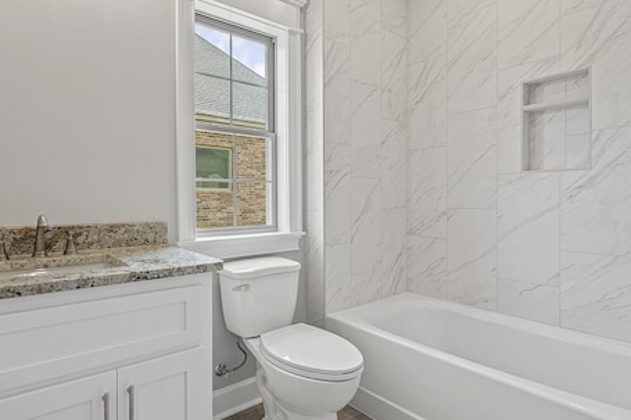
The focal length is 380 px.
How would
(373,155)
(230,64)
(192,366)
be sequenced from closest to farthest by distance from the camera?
(192,366)
(230,64)
(373,155)

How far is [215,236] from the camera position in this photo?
2.03 meters

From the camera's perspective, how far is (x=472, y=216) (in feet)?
8.09

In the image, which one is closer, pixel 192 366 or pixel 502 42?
pixel 192 366

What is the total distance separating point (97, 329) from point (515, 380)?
1514 mm

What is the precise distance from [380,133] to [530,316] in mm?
1379

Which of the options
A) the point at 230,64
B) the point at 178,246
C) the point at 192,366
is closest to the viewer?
the point at 192,366

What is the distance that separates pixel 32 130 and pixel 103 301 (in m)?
0.83

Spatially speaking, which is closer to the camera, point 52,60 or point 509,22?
point 52,60

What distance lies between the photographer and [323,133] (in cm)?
225

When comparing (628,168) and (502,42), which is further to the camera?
(502,42)

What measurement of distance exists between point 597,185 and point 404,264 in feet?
3.91

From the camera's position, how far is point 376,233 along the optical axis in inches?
101

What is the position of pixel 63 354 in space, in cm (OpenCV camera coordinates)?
(-69, 39, 98)

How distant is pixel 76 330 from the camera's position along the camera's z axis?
39.6 inches

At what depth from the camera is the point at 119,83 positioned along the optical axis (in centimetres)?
162

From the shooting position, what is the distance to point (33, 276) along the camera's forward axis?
1.18 meters

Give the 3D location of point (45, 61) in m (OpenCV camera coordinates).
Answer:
(-1.07, -0.59, 1.43)

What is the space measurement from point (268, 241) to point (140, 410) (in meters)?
1.14

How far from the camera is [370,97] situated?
8.27 ft

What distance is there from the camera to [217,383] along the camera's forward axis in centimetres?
198

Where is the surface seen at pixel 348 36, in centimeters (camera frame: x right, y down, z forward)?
(19, -105, 237)

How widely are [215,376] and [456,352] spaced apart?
4.76ft
